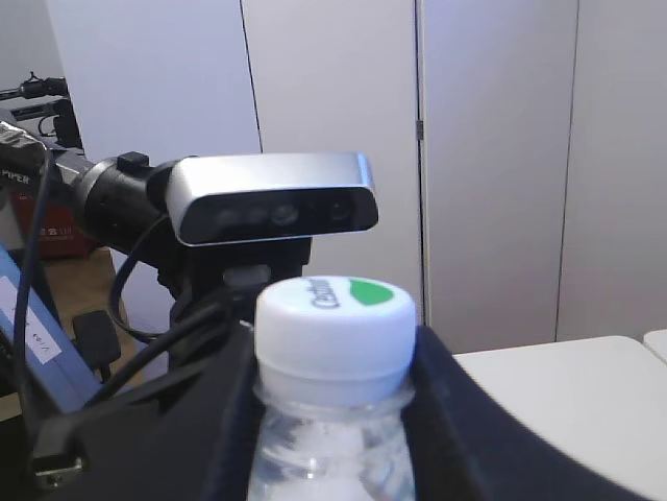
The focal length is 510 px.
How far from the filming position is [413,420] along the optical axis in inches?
3.47

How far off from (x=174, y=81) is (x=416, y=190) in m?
0.629

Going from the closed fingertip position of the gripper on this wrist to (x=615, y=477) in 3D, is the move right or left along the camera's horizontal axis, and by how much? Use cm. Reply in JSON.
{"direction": "right", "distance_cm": 32.0}

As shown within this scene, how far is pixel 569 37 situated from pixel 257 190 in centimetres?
126.0

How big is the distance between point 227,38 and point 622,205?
1.046 m

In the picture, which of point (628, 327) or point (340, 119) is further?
point (628, 327)

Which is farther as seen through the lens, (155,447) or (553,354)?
(553,354)

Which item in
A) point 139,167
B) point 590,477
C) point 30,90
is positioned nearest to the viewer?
point 590,477

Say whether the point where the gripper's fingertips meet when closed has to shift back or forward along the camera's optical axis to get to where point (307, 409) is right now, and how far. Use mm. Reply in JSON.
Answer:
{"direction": "back", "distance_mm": 31}

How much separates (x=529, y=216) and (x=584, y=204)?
0.504ft

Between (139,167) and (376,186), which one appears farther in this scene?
(376,186)

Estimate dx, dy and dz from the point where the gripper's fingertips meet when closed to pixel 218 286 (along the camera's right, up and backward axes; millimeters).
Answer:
(-52, 0, -113)

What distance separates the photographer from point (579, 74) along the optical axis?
1274 mm

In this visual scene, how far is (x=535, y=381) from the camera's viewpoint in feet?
2.484

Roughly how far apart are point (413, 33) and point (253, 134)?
1.419 ft

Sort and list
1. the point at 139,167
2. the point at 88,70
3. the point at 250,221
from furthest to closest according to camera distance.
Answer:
the point at 88,70 > the point at 139,167 > the point at 250,221

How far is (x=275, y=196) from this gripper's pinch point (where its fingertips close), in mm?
78

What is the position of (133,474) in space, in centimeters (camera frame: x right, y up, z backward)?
(-2.5, -3.0, -6.4)

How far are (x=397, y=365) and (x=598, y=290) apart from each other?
1.554 m

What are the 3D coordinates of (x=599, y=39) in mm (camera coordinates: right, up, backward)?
(617, 447, -1204)

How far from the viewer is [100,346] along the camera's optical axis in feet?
3.083

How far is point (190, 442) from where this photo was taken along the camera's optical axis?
0.072 m

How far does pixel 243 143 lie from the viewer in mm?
1229

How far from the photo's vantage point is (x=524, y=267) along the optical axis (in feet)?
4.724

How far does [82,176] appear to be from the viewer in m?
0.314

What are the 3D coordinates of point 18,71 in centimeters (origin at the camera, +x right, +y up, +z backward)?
(-157.1, 78.7, -254.8)

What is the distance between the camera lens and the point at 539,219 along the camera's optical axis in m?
1.395
